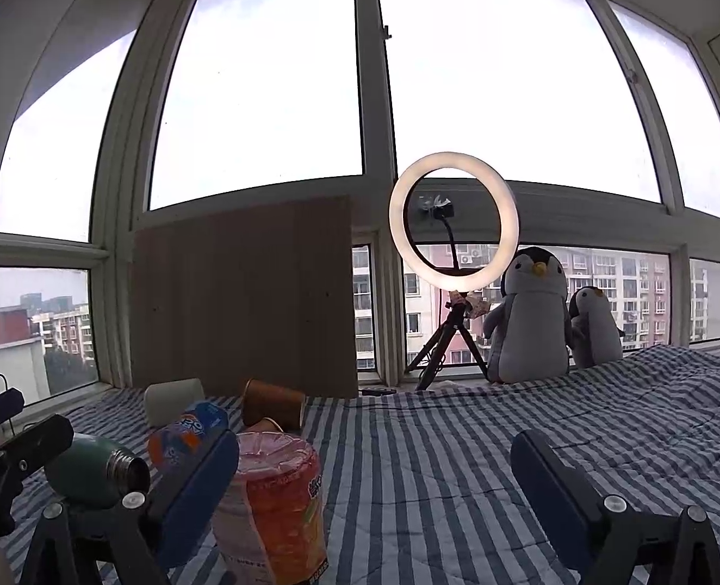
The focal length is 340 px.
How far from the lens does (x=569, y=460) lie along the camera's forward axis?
0.911 feet

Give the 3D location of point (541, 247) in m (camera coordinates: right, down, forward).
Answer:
(0.420, -0.116, 0.700)

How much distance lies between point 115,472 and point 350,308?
19.40 inches

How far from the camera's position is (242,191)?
727 millimetres

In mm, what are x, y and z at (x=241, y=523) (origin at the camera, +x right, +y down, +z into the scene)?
(-69, 126, 146)

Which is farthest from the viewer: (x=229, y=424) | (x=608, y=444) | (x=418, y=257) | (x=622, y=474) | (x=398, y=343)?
(x=398, y=343)

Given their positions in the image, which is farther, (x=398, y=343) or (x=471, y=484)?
(x=398, y=343)

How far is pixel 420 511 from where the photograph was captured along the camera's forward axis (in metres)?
0.240

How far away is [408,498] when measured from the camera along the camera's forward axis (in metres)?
0.264

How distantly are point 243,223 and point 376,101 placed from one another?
420mm

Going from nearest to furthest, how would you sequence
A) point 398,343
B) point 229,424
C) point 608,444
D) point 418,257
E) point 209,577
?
1. point 209,577
2. point 608,444
3. point 229,424
4. point 418,257
5. point 398,343

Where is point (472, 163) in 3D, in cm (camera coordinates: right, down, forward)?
(17.9, -21.5, 49.9)

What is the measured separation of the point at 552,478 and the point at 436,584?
0.159 metres

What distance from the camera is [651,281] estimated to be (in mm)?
708

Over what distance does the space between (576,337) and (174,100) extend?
1238 millimetres

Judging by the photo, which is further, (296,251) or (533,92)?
(533,92)

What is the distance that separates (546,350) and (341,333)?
41.0 centimetres

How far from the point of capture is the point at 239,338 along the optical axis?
65.1cm

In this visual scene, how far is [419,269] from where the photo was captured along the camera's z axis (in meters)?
0.641

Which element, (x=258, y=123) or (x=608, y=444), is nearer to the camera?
(x=608, y=444)

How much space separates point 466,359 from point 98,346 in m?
0.951

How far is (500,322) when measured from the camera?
2.154ft

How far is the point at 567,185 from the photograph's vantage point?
717 millimetres
